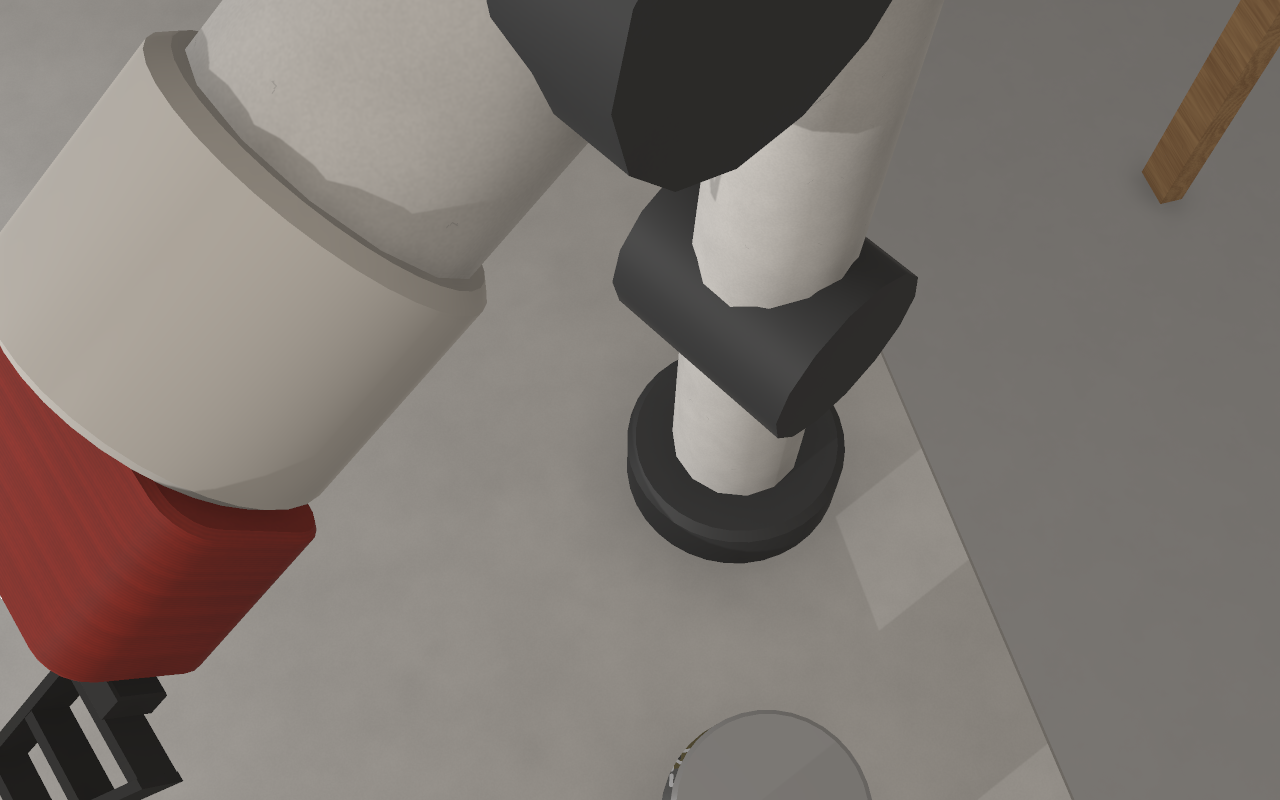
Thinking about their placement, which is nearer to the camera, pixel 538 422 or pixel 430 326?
pixel 430 326

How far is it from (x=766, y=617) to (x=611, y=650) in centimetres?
7.4

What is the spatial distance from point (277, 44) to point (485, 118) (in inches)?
1.30

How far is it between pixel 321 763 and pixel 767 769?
21.5cm

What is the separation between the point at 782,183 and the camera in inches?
15.41

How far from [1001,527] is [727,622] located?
1.11m

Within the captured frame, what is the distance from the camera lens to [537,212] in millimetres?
704

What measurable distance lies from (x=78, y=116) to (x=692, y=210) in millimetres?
445

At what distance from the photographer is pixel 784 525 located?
583 millimetres

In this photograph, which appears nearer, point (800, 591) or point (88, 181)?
point (88, 181)

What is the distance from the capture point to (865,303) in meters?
0.44

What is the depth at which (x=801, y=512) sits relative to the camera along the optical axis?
0.58 m

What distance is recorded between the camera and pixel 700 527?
1.909 ft

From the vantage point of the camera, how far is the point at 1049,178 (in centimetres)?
188.9

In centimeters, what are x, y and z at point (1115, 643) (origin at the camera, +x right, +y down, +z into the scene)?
(58.0, 29.7, 155.6)

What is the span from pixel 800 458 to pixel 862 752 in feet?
0.44

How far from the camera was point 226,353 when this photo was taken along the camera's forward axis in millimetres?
198

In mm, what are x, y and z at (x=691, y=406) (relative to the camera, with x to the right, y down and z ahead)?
(22, 3, 540)

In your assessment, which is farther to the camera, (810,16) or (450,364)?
(450,364)

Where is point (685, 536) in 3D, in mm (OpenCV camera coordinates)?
(21, 63, 592)

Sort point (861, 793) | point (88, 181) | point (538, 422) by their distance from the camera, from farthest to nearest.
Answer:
point (538, 422)
point (861, 793)
point (88, 181)

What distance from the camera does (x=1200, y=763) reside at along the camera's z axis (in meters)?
1.49

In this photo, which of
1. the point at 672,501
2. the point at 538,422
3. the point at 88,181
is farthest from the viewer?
the point at 538,422
